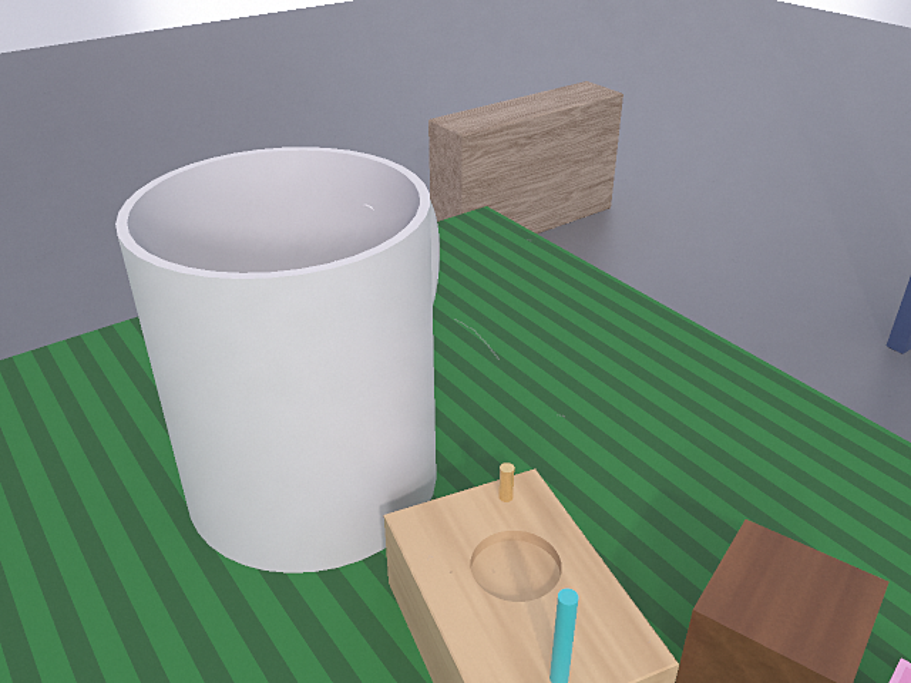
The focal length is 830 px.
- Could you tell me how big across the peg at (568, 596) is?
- 5 mm.
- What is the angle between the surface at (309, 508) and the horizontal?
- 90°.
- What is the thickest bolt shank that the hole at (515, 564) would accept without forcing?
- 25 mm.
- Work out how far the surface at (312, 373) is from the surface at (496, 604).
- 78 mm.
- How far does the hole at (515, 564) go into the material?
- 4 mm.
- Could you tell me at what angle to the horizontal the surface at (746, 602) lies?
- 0°.
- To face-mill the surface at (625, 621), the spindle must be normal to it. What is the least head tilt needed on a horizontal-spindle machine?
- 90°.
